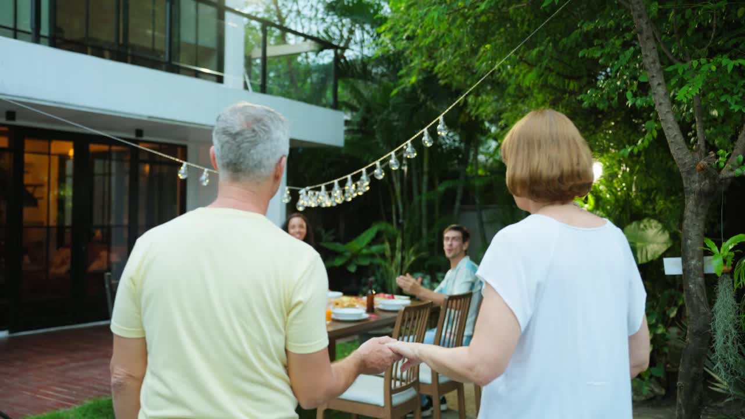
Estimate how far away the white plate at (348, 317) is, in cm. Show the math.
Edges: (331, 317), (368, 318)
True span ≈ 26.1 cm
Span in the image = √((368 − 331)² + (318 − 317)²) = 37 px
Focal length ≈ 650 px
Depth = focal length × true span / span in the image = 650 × 26.1 / 37 = 458.5 cm
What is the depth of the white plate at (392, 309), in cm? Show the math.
Edges: (376, 306), (404, 306)
True span ≈ 22.1 cm
Span in the image = 404 − 376 = 28 px
Depth = focal length × true span / span in the image = 650 × 22.1 / 28 = 513.0 cm
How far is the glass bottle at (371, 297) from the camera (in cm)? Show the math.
Edges: (370, 277), (370, 313)
True span ≈ 27.7 cm
Span in the image = 313 − 277 = 36 px
Depth = focal length × true span / span in the image = 650 × 27.7 / 36 = 500.1 cm
